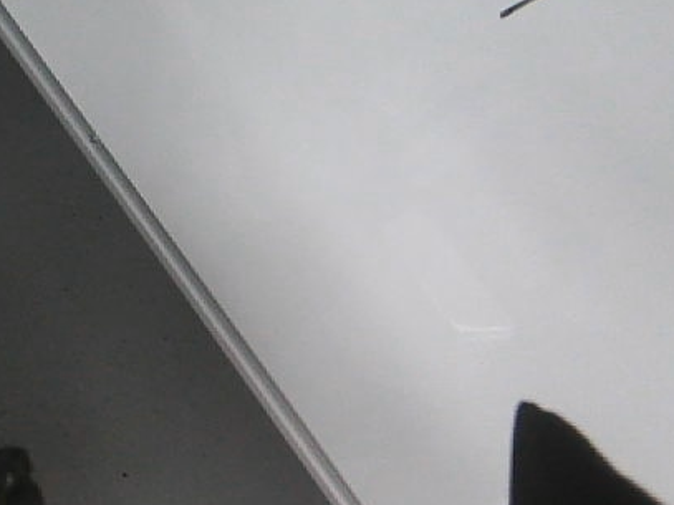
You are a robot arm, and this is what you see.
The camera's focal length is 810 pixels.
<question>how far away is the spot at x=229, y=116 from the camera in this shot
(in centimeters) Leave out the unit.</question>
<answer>41.0</answer>
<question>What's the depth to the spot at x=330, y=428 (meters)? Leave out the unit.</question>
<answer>0.407</answer>
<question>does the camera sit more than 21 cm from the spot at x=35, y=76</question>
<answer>yes</answer>
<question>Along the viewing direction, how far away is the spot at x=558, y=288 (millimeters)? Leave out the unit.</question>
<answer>342</answer>
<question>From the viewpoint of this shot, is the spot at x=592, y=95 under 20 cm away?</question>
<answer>no</answer>
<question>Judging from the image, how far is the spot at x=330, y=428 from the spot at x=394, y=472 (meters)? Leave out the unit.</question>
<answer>0.039</answer>
